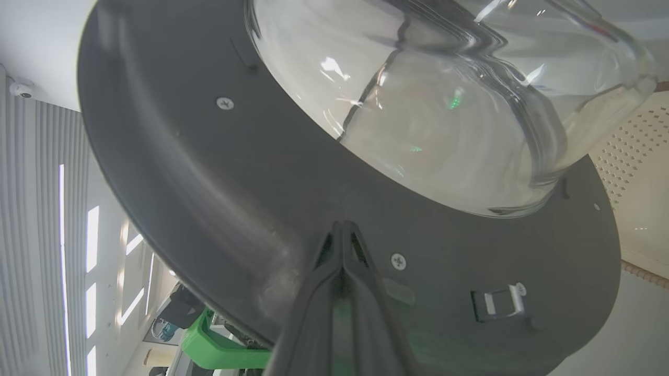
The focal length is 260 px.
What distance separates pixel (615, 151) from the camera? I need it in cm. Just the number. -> 47.3
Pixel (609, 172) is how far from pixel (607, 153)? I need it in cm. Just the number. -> 4.4
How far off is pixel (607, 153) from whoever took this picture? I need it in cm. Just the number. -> 48.7
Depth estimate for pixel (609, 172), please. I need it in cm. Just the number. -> 47.1
